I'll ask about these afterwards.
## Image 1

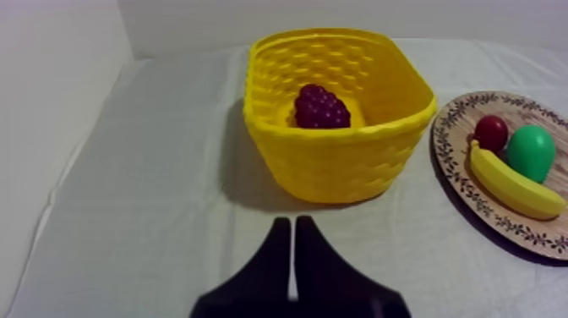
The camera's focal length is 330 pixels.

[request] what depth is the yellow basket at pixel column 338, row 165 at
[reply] 29.3 cm
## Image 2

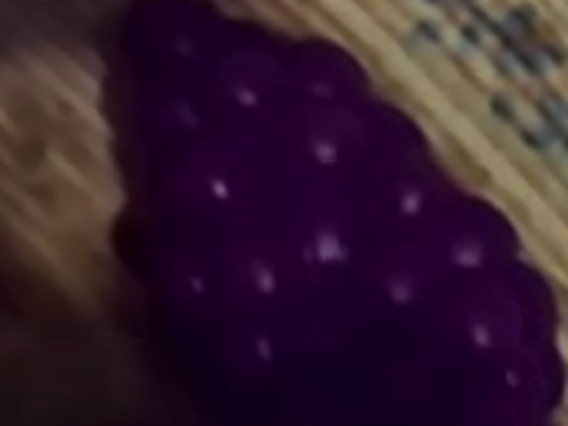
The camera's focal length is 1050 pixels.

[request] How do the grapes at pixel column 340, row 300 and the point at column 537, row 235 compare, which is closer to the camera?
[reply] the grapes at pixel column 340, row 300
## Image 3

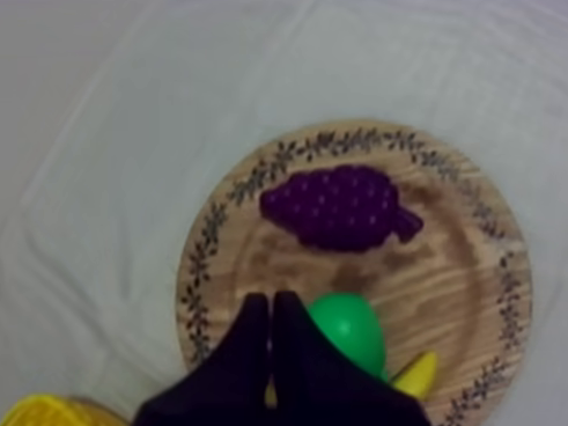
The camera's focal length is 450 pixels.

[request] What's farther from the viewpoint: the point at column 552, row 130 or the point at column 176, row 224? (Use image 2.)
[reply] the point at column 552, row 130
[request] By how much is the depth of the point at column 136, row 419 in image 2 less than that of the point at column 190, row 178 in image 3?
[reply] 22.4 cm
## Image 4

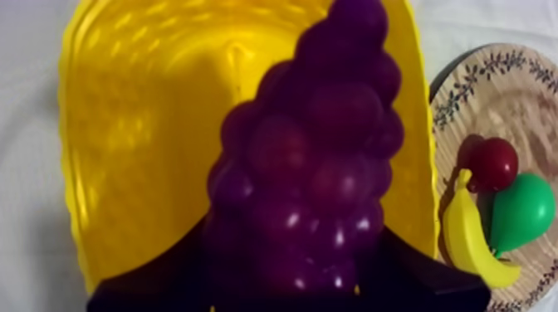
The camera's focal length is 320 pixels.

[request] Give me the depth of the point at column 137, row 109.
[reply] 21.7 cm
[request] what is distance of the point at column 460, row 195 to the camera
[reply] 25.0 cm
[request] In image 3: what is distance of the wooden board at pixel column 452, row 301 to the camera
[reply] 37.2 cm
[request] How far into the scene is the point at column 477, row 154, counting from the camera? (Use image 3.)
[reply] 39.7 cm
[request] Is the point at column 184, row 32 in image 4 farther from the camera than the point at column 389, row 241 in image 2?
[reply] yes
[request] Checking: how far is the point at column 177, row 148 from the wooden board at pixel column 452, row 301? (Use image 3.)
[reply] 31.2 cm
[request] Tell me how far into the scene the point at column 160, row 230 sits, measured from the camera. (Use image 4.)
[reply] 22.1 cm
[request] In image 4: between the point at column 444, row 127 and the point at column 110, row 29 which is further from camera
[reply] the point at column 444, row 127
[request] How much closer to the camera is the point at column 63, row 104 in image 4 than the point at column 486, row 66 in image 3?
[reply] 28.5 cm
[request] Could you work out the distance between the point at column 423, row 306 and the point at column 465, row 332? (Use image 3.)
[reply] 4.6 cm
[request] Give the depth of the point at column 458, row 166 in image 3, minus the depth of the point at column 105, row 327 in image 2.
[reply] 16.5 cm
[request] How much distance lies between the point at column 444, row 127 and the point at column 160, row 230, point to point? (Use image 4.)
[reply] 25.4 cm
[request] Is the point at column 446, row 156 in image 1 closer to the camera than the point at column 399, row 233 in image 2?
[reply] no
